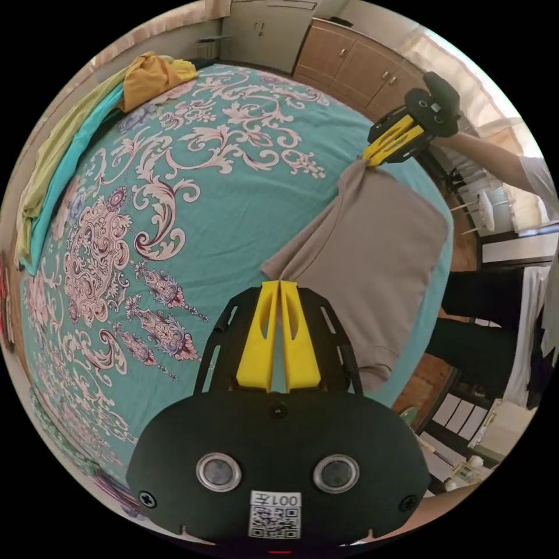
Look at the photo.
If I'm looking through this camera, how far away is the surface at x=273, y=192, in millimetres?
218 mm
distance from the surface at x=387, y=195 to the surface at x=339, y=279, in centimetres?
20.2 cm
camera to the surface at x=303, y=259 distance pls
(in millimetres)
216 mm
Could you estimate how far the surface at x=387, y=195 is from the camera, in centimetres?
24.7 cm
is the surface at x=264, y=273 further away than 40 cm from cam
no
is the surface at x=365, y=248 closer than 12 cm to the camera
no
